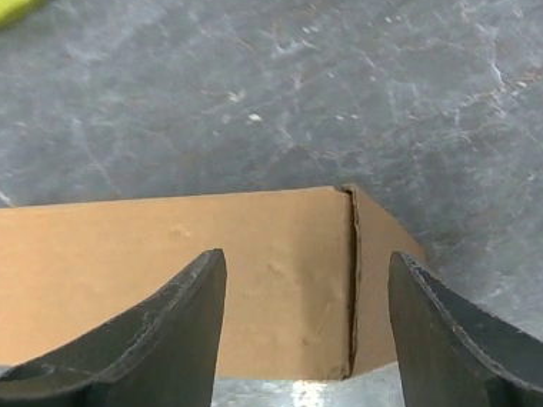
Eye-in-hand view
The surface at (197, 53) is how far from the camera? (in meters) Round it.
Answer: 0.44 meters
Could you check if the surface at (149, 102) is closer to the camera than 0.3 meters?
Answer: No
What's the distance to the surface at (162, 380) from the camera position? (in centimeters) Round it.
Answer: 9 centimeters
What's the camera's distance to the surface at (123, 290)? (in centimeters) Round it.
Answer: 20 centimeters
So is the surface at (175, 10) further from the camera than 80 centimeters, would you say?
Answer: No
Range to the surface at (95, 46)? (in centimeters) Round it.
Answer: 48 centimeters
